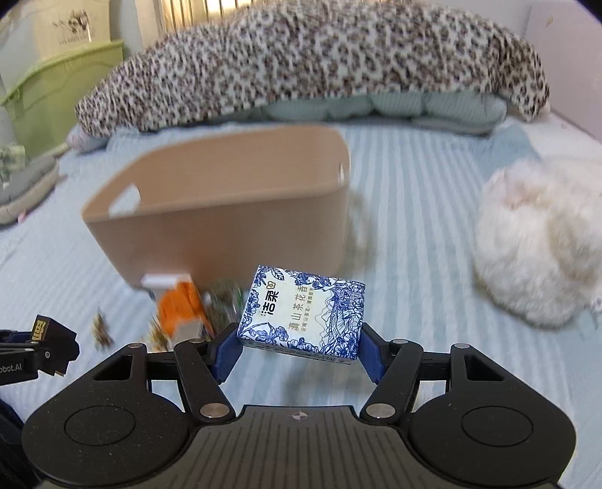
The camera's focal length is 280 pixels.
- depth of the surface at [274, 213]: 21.8 cm.
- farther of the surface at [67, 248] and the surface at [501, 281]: The surface at [67, 248].
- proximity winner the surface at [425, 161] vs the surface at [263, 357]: The surface at [263, 357].
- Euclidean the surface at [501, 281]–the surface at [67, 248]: 63.3 cm.
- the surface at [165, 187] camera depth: 40.0 cm.
